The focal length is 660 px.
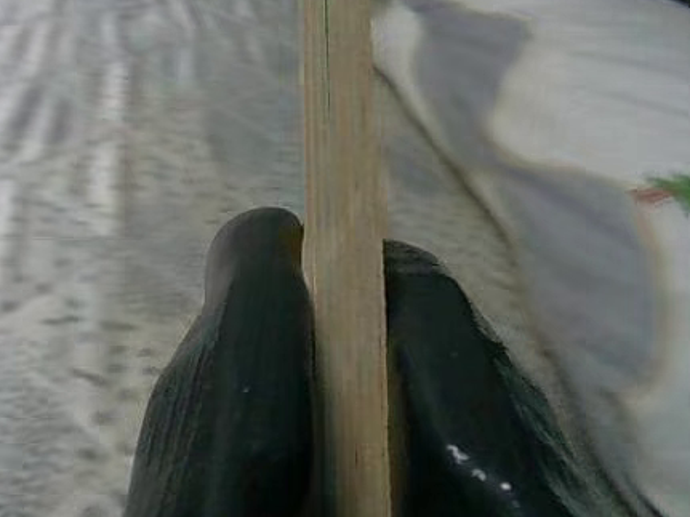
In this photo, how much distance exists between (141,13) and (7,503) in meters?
0.55

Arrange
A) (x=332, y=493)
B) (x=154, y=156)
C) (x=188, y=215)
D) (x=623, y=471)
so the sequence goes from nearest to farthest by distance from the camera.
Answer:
(x=332, y=493) → (x=623, y=471) → (x=188, y=215) → (x=154, y=156)

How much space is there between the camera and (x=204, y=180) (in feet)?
1.55

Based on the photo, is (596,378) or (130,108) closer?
(596,378)

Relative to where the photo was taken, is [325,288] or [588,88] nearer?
[325,288]

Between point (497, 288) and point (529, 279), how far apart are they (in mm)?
43

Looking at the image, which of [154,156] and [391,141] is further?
[391,141]

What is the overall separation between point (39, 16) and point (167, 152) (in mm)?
254

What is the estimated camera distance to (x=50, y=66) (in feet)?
1.75

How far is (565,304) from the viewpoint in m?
0.40

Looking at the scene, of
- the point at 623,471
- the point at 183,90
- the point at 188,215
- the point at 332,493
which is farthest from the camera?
the point at 183,90

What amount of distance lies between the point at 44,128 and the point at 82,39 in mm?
172

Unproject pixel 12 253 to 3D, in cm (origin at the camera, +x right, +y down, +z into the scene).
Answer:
(-19.2, -0.2, 35.9)

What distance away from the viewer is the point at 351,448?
66 mm

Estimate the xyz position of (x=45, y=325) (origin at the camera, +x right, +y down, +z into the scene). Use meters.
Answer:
(-0.156, 0.035, 0.329)

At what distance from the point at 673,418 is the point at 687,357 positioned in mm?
30

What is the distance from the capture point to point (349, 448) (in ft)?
0.22

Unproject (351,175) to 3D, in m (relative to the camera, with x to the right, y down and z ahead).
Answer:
(0.001, -0.009, 0.073)

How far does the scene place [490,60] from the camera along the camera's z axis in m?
0.52

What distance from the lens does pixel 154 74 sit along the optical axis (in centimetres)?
57.5

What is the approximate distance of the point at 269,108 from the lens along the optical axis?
58.7 centimetres

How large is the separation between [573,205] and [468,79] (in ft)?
0.58

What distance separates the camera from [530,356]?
1.435 feet
